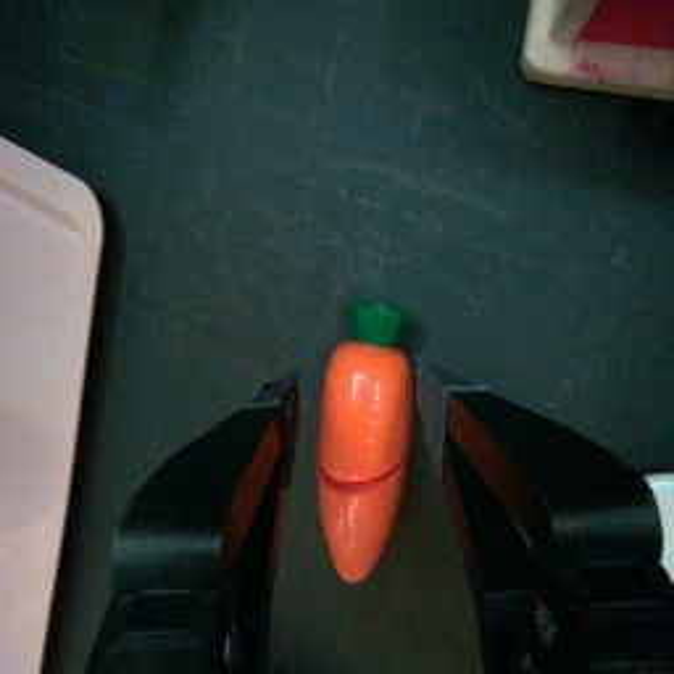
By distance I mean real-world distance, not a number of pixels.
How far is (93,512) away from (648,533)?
244mm

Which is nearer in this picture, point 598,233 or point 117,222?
point 598,233

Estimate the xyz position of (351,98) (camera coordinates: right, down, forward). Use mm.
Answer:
(6, -79, 185)

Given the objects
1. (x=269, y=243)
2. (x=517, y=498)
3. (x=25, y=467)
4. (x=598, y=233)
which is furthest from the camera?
(x=25, y=467)

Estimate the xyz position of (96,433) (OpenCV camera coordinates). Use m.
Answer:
(-0.130, 0.039, 0.219)

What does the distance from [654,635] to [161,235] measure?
211mm

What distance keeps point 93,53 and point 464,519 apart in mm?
238

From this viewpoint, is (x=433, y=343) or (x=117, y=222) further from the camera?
(x=117, y=222)

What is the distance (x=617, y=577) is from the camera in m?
0.071

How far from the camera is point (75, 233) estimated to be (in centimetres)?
21.2

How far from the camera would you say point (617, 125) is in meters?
0.164

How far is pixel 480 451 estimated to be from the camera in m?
0.104

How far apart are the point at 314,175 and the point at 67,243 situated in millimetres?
134

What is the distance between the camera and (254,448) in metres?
0.096

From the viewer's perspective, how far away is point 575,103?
0.167 meters

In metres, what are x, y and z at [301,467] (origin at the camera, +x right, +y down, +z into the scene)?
(-0.018, 0.047, 0.196)

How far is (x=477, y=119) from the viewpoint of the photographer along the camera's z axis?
0.573 ft

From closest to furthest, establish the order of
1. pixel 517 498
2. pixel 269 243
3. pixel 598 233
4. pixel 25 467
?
pixel 517 498 < pixel 598 233 < pixel 269 243 < pixel 25 467

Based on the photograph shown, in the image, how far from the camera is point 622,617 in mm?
67

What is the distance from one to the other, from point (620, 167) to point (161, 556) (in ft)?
0.620

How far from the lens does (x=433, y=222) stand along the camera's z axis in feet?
0.590

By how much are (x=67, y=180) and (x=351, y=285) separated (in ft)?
0.491

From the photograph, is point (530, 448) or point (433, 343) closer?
point (530, 448)
